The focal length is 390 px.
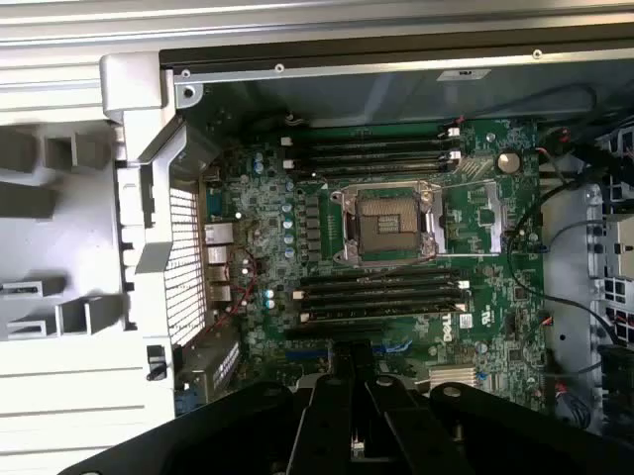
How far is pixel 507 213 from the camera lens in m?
0.360

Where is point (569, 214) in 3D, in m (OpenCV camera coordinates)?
(0.245, -0.027, 0.375)

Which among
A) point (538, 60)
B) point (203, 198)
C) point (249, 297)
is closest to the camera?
point (538, 60)

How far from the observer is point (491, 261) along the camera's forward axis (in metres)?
0.361

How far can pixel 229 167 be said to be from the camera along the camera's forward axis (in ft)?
1.175

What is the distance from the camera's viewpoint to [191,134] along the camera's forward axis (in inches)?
9.16

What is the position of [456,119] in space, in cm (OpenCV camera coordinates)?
(12.4, -10.9, 34.6)

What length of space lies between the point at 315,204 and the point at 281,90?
0.435 feet

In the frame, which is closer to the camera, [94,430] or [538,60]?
[538,60]

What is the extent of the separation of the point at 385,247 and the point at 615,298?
0.714ft

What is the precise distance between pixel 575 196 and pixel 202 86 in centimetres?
35.5

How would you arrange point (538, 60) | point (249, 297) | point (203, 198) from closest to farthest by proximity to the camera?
point (538, 60)
point (203, 198)
point (249, 297)

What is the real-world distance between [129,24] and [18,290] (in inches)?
10.53

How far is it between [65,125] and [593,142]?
19.67 inches

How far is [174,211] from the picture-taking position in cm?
25.9

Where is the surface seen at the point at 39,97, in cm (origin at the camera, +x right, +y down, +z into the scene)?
(-26.6, -13.9, 37.0)

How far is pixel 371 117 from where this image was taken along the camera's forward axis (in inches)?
13.32

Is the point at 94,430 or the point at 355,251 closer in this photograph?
the point at 355,251

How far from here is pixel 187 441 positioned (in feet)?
0.263

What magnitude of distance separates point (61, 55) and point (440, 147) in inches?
14.48

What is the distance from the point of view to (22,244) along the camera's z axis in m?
0.368

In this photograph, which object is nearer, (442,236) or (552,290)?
(442,236)

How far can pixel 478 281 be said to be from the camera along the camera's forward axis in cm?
36.2
